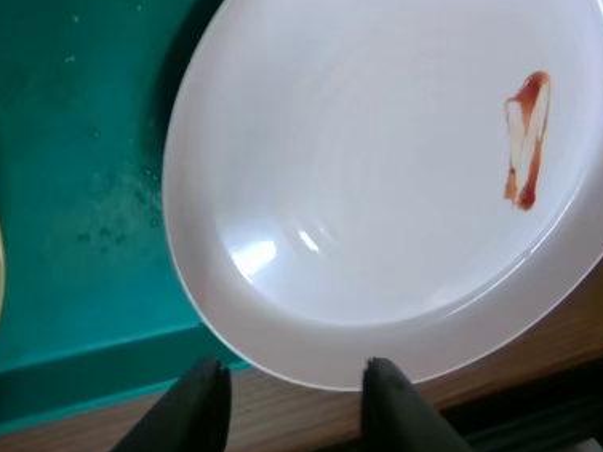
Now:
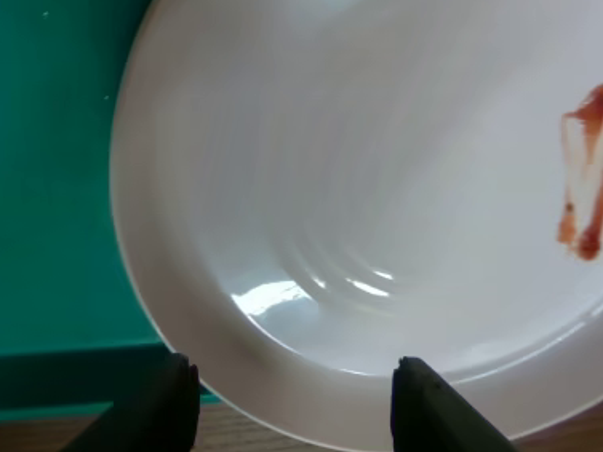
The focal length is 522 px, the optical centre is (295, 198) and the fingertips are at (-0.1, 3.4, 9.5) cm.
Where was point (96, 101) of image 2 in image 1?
[125, 128]
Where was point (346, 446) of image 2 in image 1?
[343, 384]
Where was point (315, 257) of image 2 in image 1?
[311, 228]
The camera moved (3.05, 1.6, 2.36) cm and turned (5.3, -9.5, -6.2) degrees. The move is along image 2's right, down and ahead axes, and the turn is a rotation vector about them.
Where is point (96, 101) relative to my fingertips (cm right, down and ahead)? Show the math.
Same point in image 1: (125, 128)
Lens distortion: small
Corrected for the turn = (125, 128) rotated by (-5.3, 9.5, 6.2) degrees = (223, 166)
Disparity in x = 223 - 96 = 127 px
Pixels from centre = 223 - 295 = -72 px
Depth = (focal length × move right - pixels from centre × move ahead) / disparity = (522 × 3.05 - (-72) × 2.36) / 127 = (1592.1 - (-169.92)) / 127 = 1762.02 / 127 = 13.9 cm
Right of the camera = (x - centre x) × depth / focal length = (96 - 295) × 13.9 / 522 = -5.3 cm
Down from the camera = (y - centre y) × depth / focal length = (101 - 198) × 13.9 / 522 = -2.6 cm
From the fingertips = (right, down, depth) - fingertips = (-5.3, -2.6, 13.9) - (-0.1, 3.4, 9.5) = (-5.2, -6.0, 4.4) cm
Between the fingers? no
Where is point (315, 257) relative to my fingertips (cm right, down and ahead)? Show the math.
Same point in image 1: (311, 228)
Lens distortion: small
Corrected for the turn = (311, 228) rotated by (-5.3, 9.5, 6.2) degrees = (393, 284)
Disparity in x = 393 - 315 = 78 px
Pixels from centre = 393 - 295 = 98 px
Depth = (focal length × move right - pixels from centre × move ahead) / disparity = (522 × 3.05 - 98 × 2.36) / 78 = (1592.1 - 231.28) / 78 = 1360.82 / 78 = 17.4 cm
Right of the camera = (x - centre x) × depth / focal length = (315 - 295) × 17.4 / 522 = 0.7 cm
Down from the camera = (y - centre y) × depth / focal length = (257 - 198) × 17.4 / 522 = 2.0 cm
From the fingertips = (right, down, depth) - fingertips = (0.7, 2.0, 17.4) - (-0.1, 3.4, 9.5) = (0.8, -1.4, 7.9) cm
Between the fingers? no
